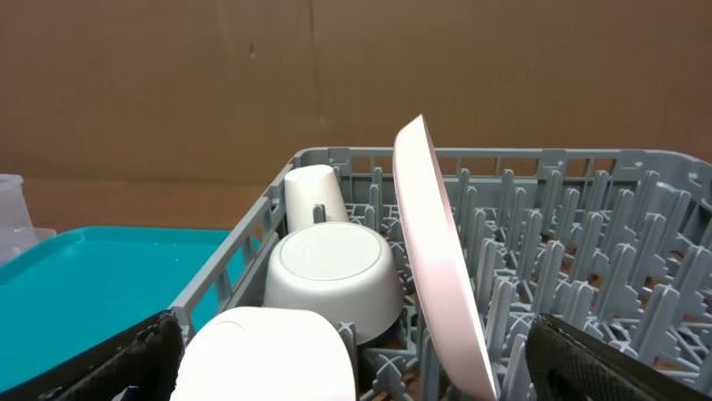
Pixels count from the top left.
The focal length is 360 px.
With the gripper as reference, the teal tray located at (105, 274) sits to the left.
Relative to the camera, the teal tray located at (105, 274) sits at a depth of forty-three centimetres.
